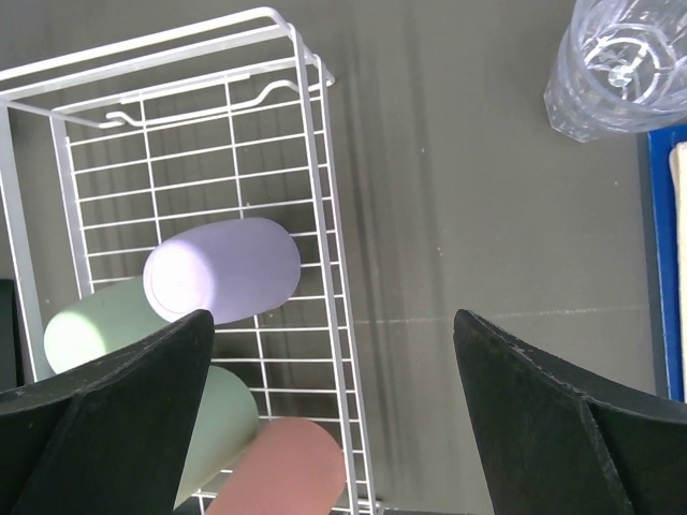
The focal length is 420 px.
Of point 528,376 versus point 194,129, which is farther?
point 194,129

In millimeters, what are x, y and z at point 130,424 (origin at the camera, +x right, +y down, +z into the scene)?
(-46, 35, 89)

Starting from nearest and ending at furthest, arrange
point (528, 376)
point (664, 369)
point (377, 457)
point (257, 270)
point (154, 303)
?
point (528, 376) → point (154, 303) → point (257, 270) → point (664, 369) → point (377, 457)

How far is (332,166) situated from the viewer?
0.33 m

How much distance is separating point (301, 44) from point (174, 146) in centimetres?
20.1

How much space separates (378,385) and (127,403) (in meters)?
0.32

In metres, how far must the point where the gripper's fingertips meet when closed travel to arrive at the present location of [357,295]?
0.23

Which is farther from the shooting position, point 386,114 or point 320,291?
point 320,291

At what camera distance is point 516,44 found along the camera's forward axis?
32.5 centimetres

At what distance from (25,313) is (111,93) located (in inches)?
9.13

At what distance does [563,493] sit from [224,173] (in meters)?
0.38

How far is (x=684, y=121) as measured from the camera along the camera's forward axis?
0.30 metres

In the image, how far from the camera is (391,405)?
15.04 inches

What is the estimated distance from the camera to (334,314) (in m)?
0.28

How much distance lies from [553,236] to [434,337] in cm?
12.7

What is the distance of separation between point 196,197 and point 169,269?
0.588 feet

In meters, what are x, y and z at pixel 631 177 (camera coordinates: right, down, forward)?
(0.218, -0.063, 0.314)

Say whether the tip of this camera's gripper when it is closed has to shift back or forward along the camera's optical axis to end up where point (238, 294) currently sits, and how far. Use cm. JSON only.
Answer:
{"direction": "forward", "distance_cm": 11.0}

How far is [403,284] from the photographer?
1.208 feet

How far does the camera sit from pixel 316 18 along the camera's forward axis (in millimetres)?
363

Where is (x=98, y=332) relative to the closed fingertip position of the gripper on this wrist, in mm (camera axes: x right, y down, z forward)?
(-157, 26, 124)

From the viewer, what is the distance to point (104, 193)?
440 millimetres

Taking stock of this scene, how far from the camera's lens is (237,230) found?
292 mm

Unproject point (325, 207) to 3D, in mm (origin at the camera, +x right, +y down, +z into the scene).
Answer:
(-16, -48, 380)

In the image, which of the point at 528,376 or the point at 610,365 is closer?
the point at 528,376

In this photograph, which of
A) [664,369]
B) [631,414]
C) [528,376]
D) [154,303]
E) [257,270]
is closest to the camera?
[631,414]

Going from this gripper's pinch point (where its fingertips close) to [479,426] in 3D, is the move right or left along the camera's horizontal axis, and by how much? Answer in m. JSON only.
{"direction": "right", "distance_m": 0.043}
